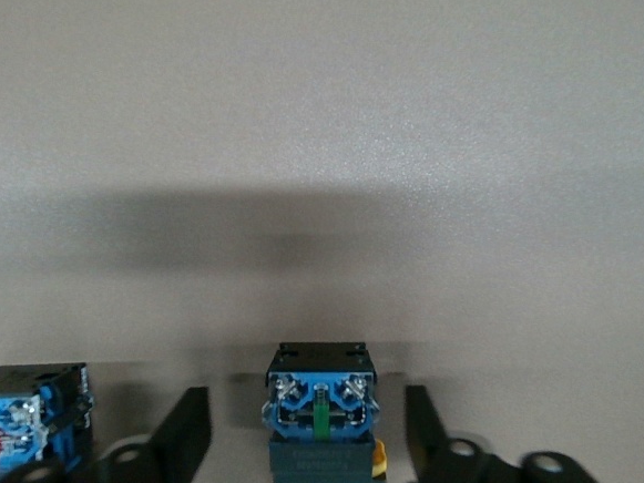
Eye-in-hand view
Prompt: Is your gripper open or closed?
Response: It looks open

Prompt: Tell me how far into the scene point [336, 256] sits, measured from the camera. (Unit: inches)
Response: approximately 6.2in

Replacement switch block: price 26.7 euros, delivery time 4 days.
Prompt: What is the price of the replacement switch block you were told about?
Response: The replacement switch block costs 26.7 euros.

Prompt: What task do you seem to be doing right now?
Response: Unclear; possibly handling the blue-and-black part

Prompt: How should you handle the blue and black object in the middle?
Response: Grip its sides gently, avoiding the clear parts

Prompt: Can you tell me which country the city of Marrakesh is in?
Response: Morocco

